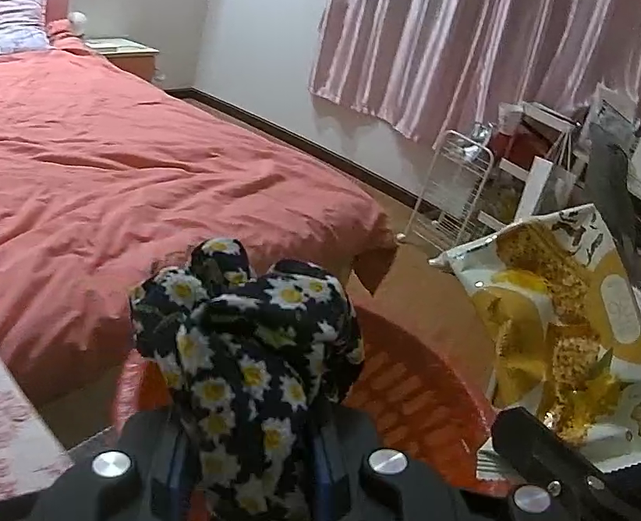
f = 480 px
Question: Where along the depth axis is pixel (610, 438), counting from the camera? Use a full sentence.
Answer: Looking through the camera, pixel (610, 438) is about 15.0cm away.

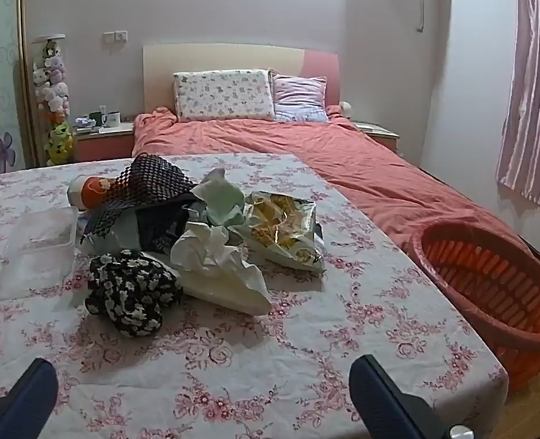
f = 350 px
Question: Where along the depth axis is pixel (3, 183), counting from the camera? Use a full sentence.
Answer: Looking through the camera, pixel (3, 183) is about 49.3cm away.

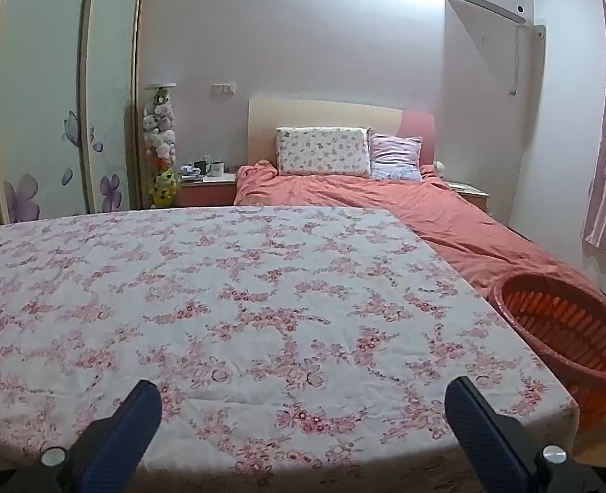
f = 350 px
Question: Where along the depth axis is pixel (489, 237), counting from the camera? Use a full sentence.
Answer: Looking through the camera, pixel (489, 237) is about 142.6cm away.

